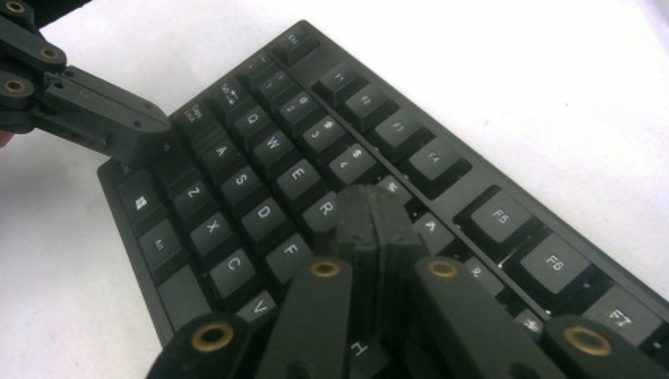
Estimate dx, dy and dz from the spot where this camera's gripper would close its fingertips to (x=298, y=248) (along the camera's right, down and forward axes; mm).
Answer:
(-21, 14, 5)

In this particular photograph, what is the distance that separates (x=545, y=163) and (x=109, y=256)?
0.193m

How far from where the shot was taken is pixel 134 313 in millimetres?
142

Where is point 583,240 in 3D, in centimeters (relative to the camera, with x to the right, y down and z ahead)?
(7.2, 1.5, 9.9)

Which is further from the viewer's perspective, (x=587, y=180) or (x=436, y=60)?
(x=436, y=60)

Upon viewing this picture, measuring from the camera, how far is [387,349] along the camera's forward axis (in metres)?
0.085

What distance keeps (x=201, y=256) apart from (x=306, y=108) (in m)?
0.072

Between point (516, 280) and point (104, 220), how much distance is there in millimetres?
180

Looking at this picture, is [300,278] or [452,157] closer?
[300,278]

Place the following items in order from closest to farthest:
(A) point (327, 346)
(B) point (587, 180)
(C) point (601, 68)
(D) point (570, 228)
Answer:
(A) point (327, 346) → (D) point (570, 228) → (B) point (587, 180) → (C) point (601, 68)

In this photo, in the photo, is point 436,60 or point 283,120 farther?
point 436,60

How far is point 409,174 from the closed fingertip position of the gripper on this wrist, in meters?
0.024

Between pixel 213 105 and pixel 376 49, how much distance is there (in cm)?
8.9

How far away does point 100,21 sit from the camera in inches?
9.96

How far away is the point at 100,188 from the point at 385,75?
159mm

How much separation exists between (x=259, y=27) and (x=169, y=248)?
0.486 feet

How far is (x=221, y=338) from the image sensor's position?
54mm

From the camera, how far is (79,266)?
0.158m

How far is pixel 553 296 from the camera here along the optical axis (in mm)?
93

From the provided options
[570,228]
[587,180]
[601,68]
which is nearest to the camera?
[570,228]

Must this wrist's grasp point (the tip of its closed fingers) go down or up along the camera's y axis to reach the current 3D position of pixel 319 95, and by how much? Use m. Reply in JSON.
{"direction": "up", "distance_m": 0.048}

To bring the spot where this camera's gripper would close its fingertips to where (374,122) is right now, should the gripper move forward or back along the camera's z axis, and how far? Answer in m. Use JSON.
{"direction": "forward", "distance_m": 0.023}

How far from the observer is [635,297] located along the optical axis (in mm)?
89

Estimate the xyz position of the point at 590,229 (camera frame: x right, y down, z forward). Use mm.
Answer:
(91, 14, 120)

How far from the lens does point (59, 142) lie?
200 millimetres

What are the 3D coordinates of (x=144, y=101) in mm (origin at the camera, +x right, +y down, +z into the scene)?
(-83, -39, 150)

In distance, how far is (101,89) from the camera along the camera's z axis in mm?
138
